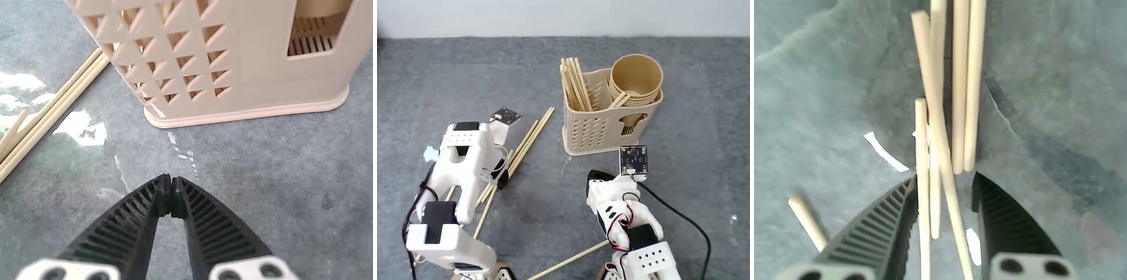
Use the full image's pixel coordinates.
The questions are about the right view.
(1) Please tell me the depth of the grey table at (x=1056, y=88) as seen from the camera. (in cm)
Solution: about 11.6 centimetres
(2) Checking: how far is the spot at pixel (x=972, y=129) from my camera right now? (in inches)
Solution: about 4.6 inches
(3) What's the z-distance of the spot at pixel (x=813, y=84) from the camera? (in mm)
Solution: about 109 millimetres
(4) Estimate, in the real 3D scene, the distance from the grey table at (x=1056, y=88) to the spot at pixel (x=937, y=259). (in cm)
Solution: about 12.0 centimetres
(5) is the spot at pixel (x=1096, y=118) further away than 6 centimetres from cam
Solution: yes
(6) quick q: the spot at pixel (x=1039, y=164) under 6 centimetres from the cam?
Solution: no
